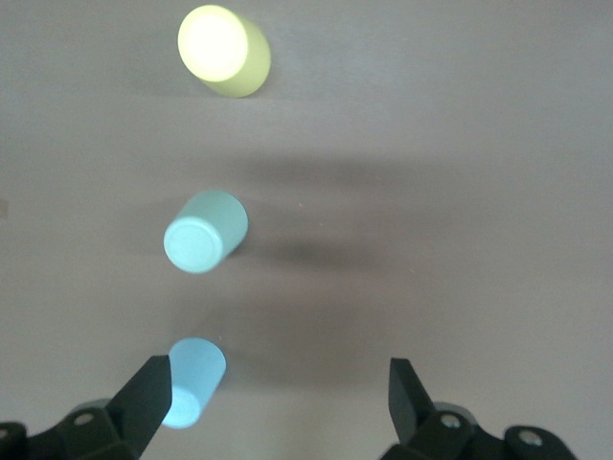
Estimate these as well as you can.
Input: Which way should the gripper move sideways to get away from the light blue cup at (196, 359), left or right?
Output: Right
Input: Seen from the camera, does the yellow cup at (224, 48) appear closer or farther than the light blue cup at (196, 359)?
Output: Closer
Input: The yellow cup at (224, 48) doesn't move. Which direction in the frame, up or down, does the light blue cup at (196, 359) have to travel to reach it?
Output: Up
Input: Is the claw left of the yellow cup at (224, 48)? True or false?
Output: False
